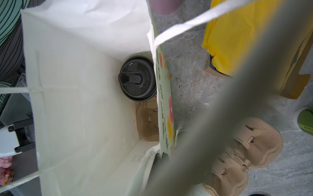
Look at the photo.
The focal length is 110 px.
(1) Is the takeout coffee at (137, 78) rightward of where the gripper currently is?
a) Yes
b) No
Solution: b) No
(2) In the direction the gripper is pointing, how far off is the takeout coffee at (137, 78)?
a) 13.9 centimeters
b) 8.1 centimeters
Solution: a) 13.9 centimeters
